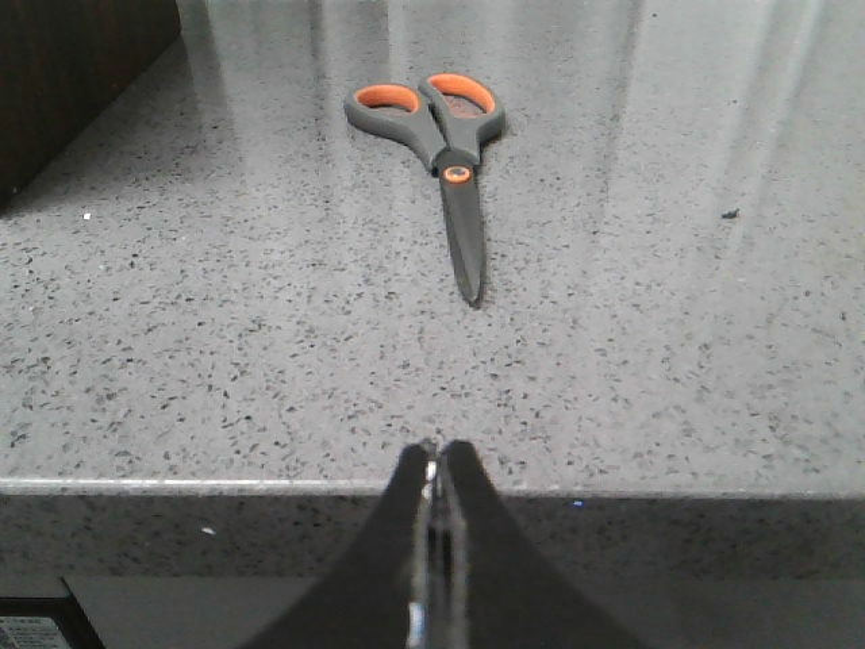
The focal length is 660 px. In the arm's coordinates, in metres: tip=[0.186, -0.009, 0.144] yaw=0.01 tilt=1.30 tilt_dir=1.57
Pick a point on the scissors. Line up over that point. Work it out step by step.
Scissors: pixel (446, 138)
Spot straight below the gripper: (443, 610)
Error right in the picture ≈ 0.009 m
Error up in the picture ≈ 0.225 m
Picture right, in the arm's axes = (cos(yaw), sin(yaw)) = (cos(0.01), sin(0.01)) = (1.000, 0.010)
Picture up, in the arm's axes = (-sin(yaw), cos(yaw)) = (-0.010, 1.000)
Move = error right × picture right + error up × picture up = 0.009 × (1.000, 0.010) + 0.225 × (-0.010, 1.000) = (0.007, 0.225) m
New position = tip + move = (0.186, -0.009) + (0.007, 0.225) = (0.193, 0.216) m
Length of the move = √(0.007² + 0.225²) = 0.225 m
Lined up to begin with (within 0.02 m)? 0.225 ≥ 0.02, so no
